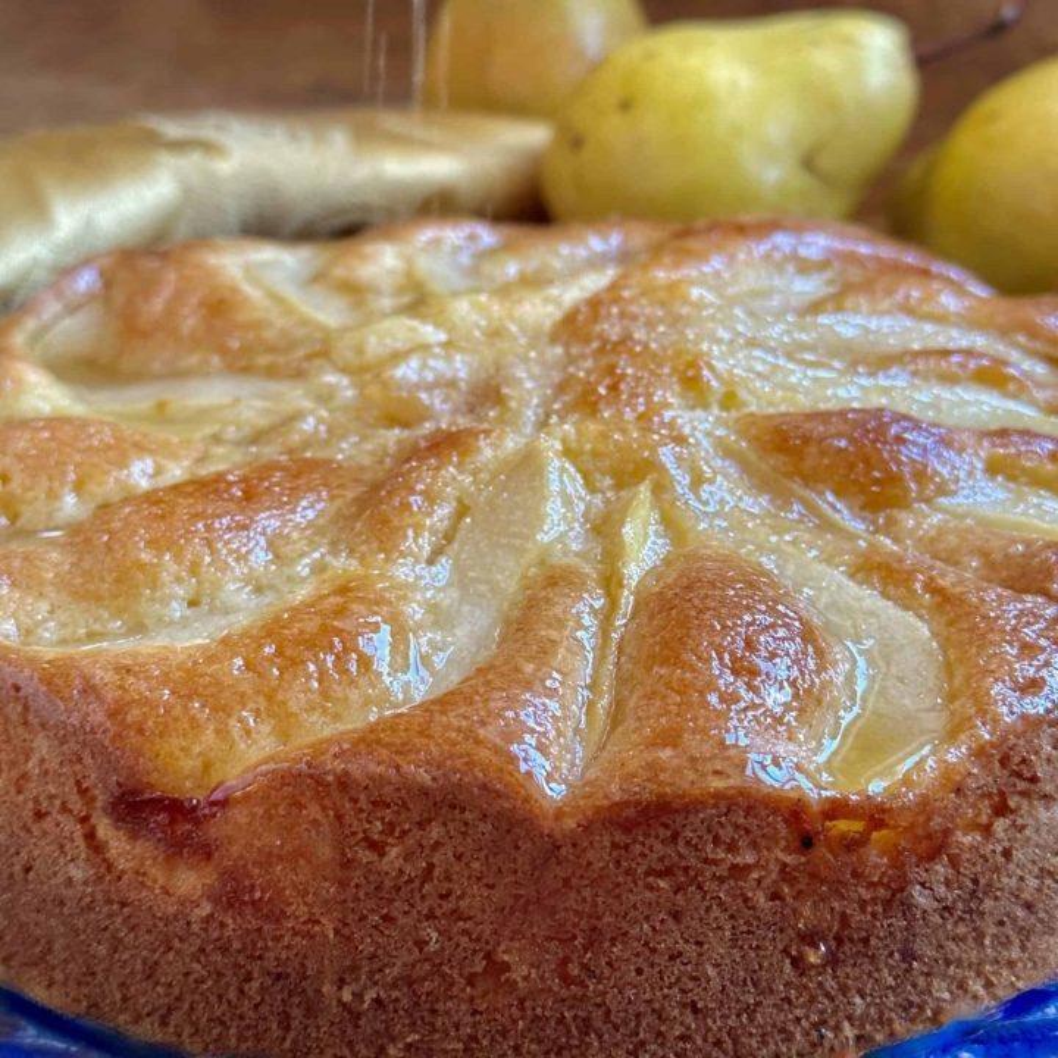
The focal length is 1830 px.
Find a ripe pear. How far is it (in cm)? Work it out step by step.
Position in the image: (735, 119)
Edge pixels: (544, 160), (917, 81)
Span in the image = √((917 − 544)² + (160 − 81)²) = 381 px
Real span ≈ 9.0 cm
Distance = focal length × real span ÷ span in the image = 1830 × 9.0 ÷ 381 = 43.2 cm
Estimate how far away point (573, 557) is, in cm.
30.0
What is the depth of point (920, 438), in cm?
31.2
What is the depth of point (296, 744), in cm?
27.7
